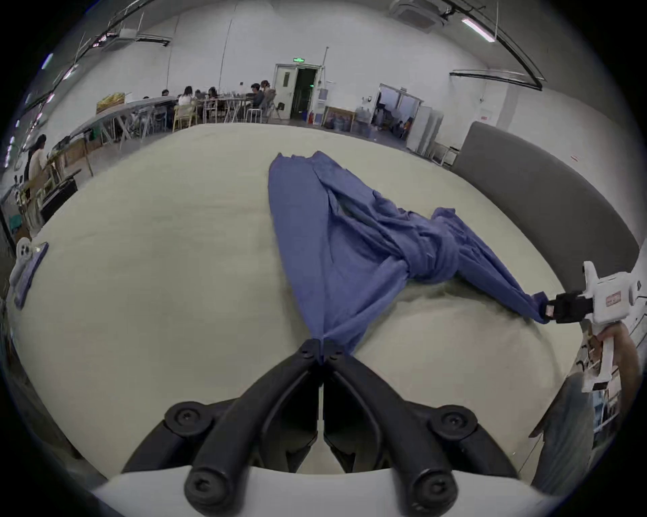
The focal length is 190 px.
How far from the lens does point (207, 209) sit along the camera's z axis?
244mm

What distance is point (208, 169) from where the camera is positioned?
348 mm

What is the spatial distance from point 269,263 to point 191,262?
3.43 inches

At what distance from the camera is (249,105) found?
357.4cm

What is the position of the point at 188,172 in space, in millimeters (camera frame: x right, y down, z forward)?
(-301, -195, 330)

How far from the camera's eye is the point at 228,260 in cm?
18.8

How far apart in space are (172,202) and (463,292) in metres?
0.469

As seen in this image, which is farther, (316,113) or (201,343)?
(316,113)

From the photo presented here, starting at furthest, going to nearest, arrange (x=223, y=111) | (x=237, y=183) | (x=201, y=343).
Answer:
(x=223, y=111), (x=237, y=183), (x=201, y=343)

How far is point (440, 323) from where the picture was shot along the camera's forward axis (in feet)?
0.597

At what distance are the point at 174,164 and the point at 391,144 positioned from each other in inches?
264.31

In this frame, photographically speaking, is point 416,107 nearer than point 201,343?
No

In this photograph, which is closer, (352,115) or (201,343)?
(201,343)

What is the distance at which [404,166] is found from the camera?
736mm

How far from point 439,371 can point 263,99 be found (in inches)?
216.98

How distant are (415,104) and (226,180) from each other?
8.535m

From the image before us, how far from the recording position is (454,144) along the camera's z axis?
5.811 metres

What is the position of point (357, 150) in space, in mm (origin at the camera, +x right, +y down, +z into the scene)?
(147, -476, 739)

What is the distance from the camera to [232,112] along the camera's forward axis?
3.545m

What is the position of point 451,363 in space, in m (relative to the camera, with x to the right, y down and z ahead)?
(0.131, 0.107, 0.149)

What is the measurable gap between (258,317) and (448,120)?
9014 mm

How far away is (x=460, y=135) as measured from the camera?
18.070 feet

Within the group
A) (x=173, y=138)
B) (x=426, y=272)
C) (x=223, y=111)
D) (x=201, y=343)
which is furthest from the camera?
(x=223, y=111)
